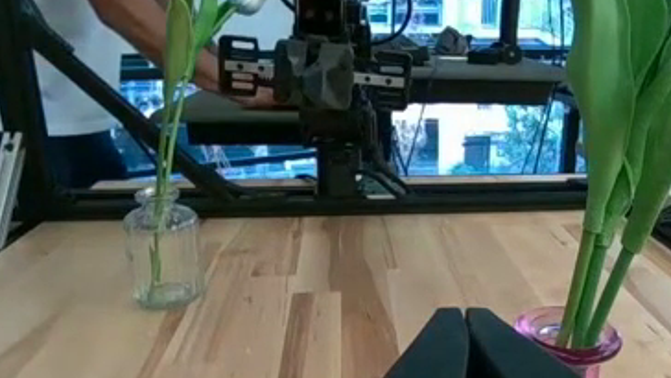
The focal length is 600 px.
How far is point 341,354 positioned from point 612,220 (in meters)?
0.304

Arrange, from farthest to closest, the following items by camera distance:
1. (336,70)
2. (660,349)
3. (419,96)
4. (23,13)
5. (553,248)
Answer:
(419,96), (23,13), (553,248), (336,70), (660,349)

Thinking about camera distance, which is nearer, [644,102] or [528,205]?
[644,102]

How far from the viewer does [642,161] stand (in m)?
0.170

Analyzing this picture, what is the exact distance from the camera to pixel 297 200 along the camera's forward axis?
30.41 inches

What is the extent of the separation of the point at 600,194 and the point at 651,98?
3.3cm

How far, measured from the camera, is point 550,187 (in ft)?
2.680

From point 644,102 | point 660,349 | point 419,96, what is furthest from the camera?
point 419,96

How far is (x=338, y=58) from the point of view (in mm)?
552

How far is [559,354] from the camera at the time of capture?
180 millimetres

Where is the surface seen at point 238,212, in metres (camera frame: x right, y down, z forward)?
(-0.118, 0.031, 0.771)

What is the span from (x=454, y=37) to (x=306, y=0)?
0.958 meters

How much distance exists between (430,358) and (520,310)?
0.457m

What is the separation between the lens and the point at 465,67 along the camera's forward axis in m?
1.179

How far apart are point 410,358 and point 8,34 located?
0.756 meters

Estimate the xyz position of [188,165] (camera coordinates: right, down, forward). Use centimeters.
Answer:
(-17.4, -2.7, 75.4)

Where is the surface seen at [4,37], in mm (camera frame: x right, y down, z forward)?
(-358, -164, 714)

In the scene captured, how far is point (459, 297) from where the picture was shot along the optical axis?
0.532m

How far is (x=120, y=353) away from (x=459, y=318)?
42.5cm

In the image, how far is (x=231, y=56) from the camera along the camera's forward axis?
0.599 meters

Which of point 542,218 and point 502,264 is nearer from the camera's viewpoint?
point 502,264

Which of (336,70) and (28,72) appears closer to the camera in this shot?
(336,70)

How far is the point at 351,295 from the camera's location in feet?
1.791
